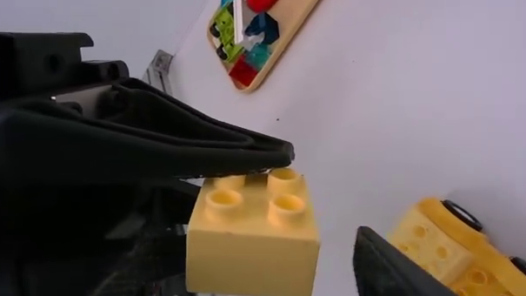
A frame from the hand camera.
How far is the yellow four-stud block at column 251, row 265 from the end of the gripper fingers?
1.1 centimeters in a straight line.

